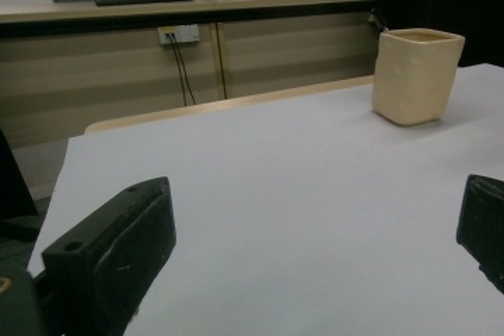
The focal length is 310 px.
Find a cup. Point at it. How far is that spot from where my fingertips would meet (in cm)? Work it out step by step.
Where the fingertips would meet: pixel (311, 188), depth ≈ 11.4 cm
Cup: pixel (415, 73), depth ≈ 36.1 cm
Ahead = object depth - fingertip depth = 36.1 - 11.4 = 24.7 cm
Right of the fingertips ≈ 14.4 cm
Down from the fingertips ≈ -12.1 cm
Distance = sqrt(ahead^2 + right^2 + down^2) = sqrt(24.7^2 + 14.4^2 + (-12.1)^2) = 31.0 cm
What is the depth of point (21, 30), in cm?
84.6
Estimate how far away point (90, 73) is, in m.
1.267
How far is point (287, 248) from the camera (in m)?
0.235
